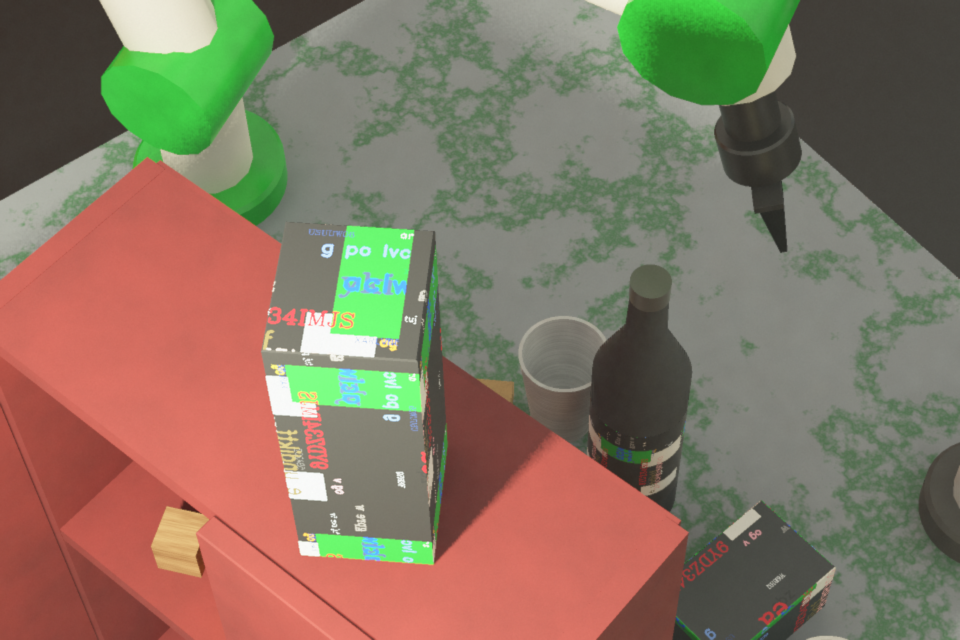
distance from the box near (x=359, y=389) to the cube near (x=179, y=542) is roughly 0.43 metres
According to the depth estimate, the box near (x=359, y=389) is 0.87 metres from the camera.
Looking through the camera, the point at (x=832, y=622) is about 1.53 metres away.
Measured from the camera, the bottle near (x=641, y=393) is 1.42 metres away.
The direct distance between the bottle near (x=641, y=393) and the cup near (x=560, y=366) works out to 0.22 metres.
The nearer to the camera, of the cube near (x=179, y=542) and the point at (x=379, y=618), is the point at (x=379, y=618).
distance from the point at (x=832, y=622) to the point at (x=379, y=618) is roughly 0.64 metres
